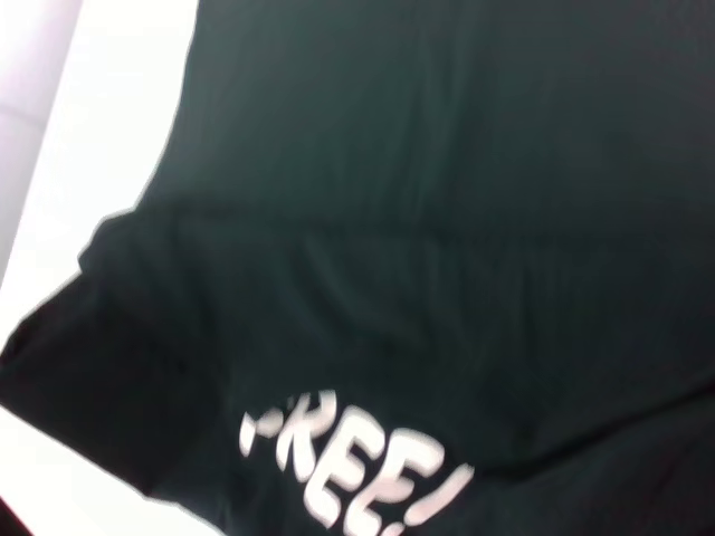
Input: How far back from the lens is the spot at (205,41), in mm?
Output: It's roughly 588 millimeters from the lens.
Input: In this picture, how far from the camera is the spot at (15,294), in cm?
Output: Looks like 76.3 centimeters.
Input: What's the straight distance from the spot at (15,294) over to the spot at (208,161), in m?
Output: ~0.368 meters
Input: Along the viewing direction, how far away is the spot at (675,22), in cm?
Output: 29.5 centimeters, roughly.
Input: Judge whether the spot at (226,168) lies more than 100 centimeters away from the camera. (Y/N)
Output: N
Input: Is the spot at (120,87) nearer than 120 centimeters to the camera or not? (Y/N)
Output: Y
